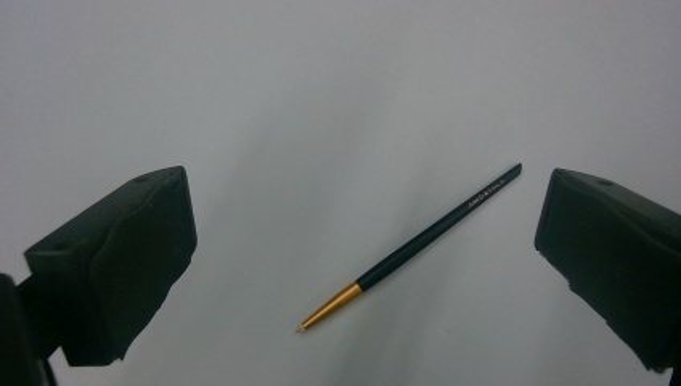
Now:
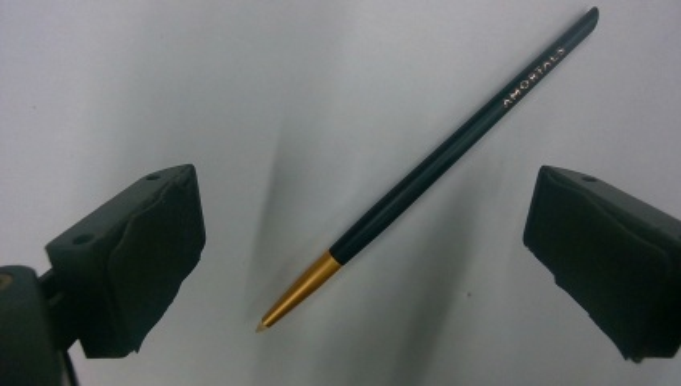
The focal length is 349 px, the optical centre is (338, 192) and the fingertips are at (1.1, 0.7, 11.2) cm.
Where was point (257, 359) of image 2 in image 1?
[290, 359]
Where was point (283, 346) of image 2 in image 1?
[312, 354]
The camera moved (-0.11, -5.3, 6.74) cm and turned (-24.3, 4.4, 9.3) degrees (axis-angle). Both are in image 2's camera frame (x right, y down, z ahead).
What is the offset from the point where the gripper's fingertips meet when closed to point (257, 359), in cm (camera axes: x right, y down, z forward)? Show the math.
In image 1: (290, 359)
Lens distortion: small
Corrected for the turn = (290, 359) rotated by (24.3, -4.4, -9.3) degrees = (282, 208)
Disparity in y = 208 - 359 = -151 px
Pixels from centre = 208 - 192 = 16 px
Depth = (focal length * move down - pixels from centre * move ahead) / disparity = (349 * (-5.3) - 16 * 6.74) / (-151) = (-1849.7 - 107.84) / (-151) = -1957.54 / (-151) = 13.0 cm
Right of the camera = (x - centre x) * depth / focal length = (257 - 338) * 13.0 / 349 = -3.0 cm
Down from the camera = (y - centre y) * depth / focal length = (359 - 192) * 13.0 / 349 = 6.2 cm
Offset = (right, down, depth) - fingertips = (-3.0, 6.2, 13.0) - (1.1, 0.7, 11.2) = (-4.1, 5.5, 1.8) cm
Between the fingers? no
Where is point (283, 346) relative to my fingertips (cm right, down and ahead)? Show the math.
In image 1: (312, 354)
Lens distortion: small
Corrected for the turn = (312, 354) rotated by (24.3, -4.4, -9.3) degrees = (301, 201)
Disparity in y = 201 - 346 = -145 px
Pixels from centre = 201 - 192 = 9 px
Depth = (focal length * move down - pixels from centre * move ahead) / disparity = (349 * (-5.3) - 9 * 6.74) / (-145) = (-1849.7 - 60.66) / (-145) = -1910.36 / (-145) = 13.2 cm
Right of the camera = (x - centre x) * depth / focal length = (283 - 338) * 13.2 / 349 = -2.1 cm
Down from the camera = (y - centre y) * depth / focal length = (346 - 192) * 13.2 / 349 = 5.8 cm
Offset = (right, down, depth) - fingertips = (-2.1, 5.8, 13.2) - (1.1, 0.7, 11.2) = (-3.2, 5.1, 2.0) cm
Between the fingers? no
